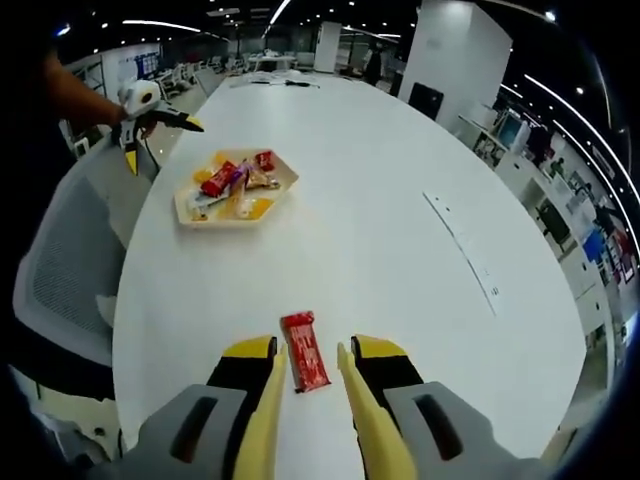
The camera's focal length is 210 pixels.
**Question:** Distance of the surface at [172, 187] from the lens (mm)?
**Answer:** 338 mm, roughly.

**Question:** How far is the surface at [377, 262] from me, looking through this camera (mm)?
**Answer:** Estimated at 289 mm.

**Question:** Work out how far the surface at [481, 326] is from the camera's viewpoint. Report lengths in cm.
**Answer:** The surface at [481, 326] sits about 23.6 cm away.

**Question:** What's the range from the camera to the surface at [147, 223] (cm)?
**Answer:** 27.9 cm from the camera.

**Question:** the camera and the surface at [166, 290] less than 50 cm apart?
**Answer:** Yes

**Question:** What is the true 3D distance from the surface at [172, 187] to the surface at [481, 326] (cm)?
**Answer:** My estimate is 60.3 cm.

